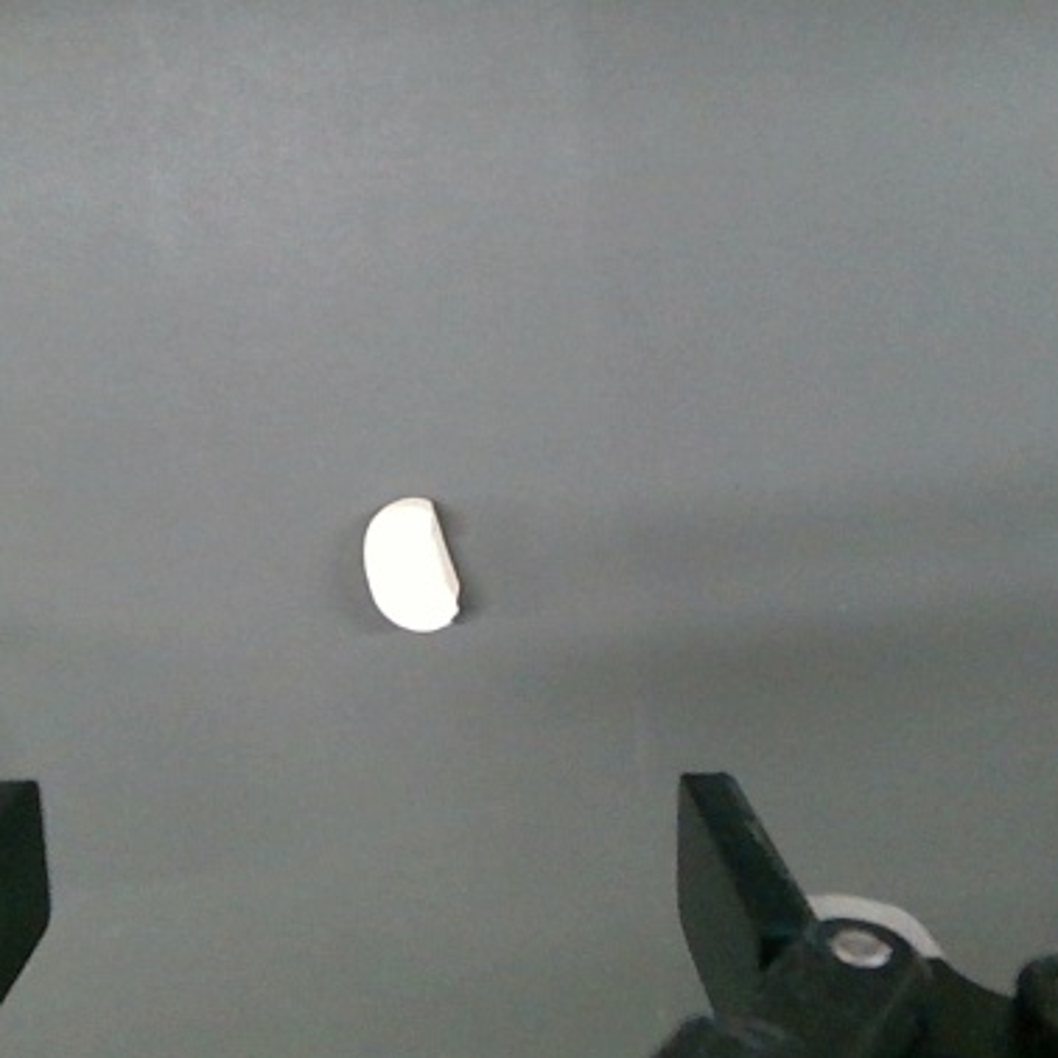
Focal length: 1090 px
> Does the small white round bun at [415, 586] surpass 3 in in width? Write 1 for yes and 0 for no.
0
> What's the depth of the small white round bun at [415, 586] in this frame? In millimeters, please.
531
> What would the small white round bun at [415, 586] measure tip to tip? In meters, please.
0.065
